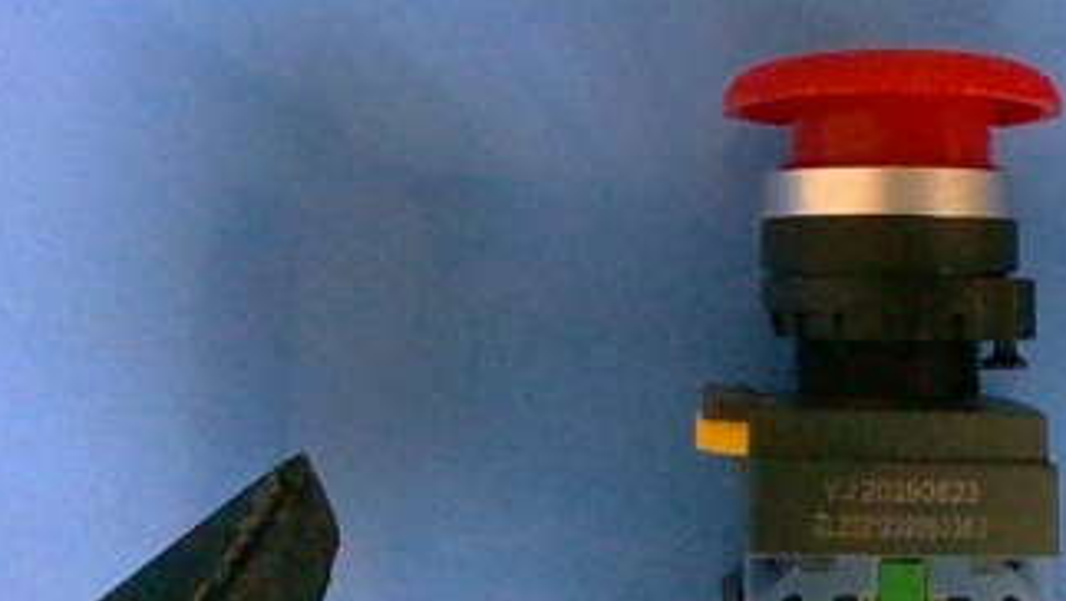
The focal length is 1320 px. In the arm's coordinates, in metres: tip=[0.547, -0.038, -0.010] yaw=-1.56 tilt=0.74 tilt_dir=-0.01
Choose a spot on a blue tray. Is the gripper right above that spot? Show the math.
Blue tray: at (328, 216)
Where the gripper would land: (799, 481)
Offset right in the image: about -0.058 m
Offset up in the image: about 0.033 m
Image right, in the arm's axes = (cos(yaw), sin(yaw)) = (cos(-1.56), sin(-1.56)) = (0.011, -1.000)
Image up, in the arm's axes = (-sin(yaw), cos(yaw)) = (1.000, 0.011)
Move = offset right * image right + offset up * image up = -0.058 * (0.011, -1.000) + 0.033 * (1.000, 0.011) = (0.032, 0.058) m
New position = tip + move = (0.547, -0.038) + (0.032, 0.058) = (0.579, 0.020) m
Length of the move = sqrt(0.032^2 + 0.058^2) = 0.066 m
Lined up (within 0.02 m)? 0.066 >= 0.02, so no
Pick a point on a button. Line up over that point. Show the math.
Button: at (889, 414)
Where the gripper would land: (799, 481)
Offset right in the image: about 0.009 m
Offset up in the image: about 0.007 m
Image right, in the arm's axes = (cos(yaw), sin(yaw)) = (cos(-1.56), sin(-1.56)) = (0.011, -1.000)
Image up, in the arm's axes = (-sin(yaw), cos(yaw)) = (1.000, 0.011)
Move = offset right * image right + offset up * image up = 0.009 * (0.011, -1.000) + 0.007 * (1.000, 0.011) = (0.007, -0.009) m
New position = tip + move = (0.547, -0.038) + (0.007, -0.009) = (0.554, -0.047) m
Length of the move = sqrt(0.007^2 + (-0.009)^2) = 0.011 m
Lined up before the move (within 0.02 m)? 0.011 < 0.02, so yes
